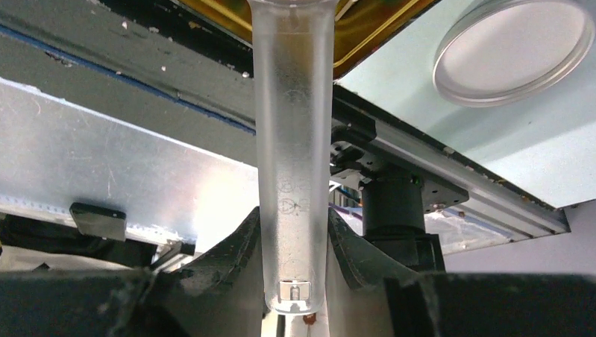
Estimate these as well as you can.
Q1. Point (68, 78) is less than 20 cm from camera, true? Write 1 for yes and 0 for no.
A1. 0

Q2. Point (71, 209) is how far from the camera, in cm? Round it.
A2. Around 49 cm

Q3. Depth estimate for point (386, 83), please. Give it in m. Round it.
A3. Around 0.24 m

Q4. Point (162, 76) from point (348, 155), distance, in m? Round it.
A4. Around 0.18 m

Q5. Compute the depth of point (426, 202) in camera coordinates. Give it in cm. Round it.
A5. Around 39 cm

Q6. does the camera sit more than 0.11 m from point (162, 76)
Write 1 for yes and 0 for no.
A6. 1

